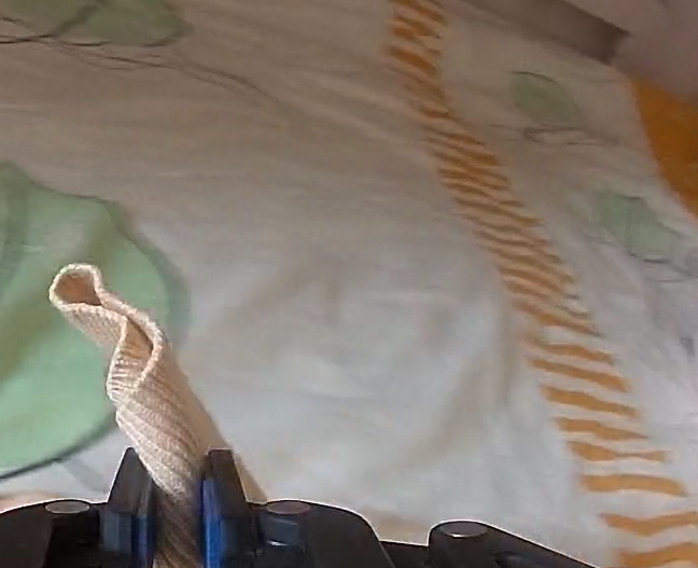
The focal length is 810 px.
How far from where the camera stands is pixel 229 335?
0.430 m

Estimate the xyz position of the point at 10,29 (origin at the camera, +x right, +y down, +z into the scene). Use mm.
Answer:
(-301, -236, 662)

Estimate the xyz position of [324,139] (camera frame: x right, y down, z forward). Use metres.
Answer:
(-0.020, -0.130, 0.722)

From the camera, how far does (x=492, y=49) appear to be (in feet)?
3.590

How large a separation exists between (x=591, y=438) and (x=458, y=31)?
70.8 centimetres

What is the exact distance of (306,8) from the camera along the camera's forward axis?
944 millimetres

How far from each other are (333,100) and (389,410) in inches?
17.32

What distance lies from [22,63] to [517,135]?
0.625 meters

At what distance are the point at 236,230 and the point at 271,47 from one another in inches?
15.86

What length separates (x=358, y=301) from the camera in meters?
0.517

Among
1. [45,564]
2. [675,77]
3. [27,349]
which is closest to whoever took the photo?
[45,564]

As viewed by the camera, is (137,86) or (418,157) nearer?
(137,86)

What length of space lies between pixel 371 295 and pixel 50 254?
0.211 meters

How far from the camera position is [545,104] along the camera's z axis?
3.527 feet

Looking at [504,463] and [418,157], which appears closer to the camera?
[504,463]

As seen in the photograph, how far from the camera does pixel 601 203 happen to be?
90.3 centimetres

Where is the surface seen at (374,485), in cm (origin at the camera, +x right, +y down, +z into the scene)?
(1.4, 9.7, 38.3)

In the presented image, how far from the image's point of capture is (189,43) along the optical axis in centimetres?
79.0

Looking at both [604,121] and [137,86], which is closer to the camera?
[137,86]

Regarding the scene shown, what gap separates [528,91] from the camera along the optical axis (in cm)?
108.2

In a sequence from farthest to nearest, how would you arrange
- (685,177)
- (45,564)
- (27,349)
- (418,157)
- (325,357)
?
(685,177) → (418,157) → (325,357) → (27,349) → (45,564)

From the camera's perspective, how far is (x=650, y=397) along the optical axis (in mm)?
600

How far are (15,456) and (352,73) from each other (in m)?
0.663
